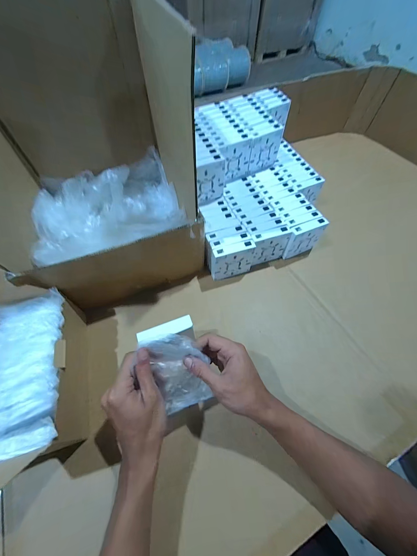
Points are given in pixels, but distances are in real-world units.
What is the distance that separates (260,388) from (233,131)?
50.8 cm

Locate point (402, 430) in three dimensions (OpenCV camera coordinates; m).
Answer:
(0.303, 0.237, 0.348)

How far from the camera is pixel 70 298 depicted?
38.7 centimetres

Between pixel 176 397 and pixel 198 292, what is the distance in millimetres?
217

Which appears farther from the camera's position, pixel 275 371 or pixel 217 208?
pixel 217 208

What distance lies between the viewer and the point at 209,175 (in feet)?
1.492

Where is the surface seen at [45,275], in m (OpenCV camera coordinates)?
(-0.245, -0.004, 0.337)

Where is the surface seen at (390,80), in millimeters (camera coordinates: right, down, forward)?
(555, -604, 683)

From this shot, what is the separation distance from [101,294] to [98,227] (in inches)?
6.44

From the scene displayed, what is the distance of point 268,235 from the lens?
17.91 inches

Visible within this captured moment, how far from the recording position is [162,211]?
540 millimetres

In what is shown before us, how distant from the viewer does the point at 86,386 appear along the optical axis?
0.378 m

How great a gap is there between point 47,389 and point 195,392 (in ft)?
0.627

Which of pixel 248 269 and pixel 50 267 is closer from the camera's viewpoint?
pixel 50 267

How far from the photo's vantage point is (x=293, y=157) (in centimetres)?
59.7

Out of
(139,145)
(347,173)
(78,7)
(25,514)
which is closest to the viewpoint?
(25,514)

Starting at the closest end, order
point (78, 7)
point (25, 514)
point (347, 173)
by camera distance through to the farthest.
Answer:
point (25, 514) < point (78, 7) < point (347, 173)

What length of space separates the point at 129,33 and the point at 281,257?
19.54 inches

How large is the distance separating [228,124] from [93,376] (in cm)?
59.0

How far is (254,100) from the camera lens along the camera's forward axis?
0.567m

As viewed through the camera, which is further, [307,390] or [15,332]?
[307,390]

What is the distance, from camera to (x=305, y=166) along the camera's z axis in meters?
0.574

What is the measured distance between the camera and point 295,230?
18.21 inches
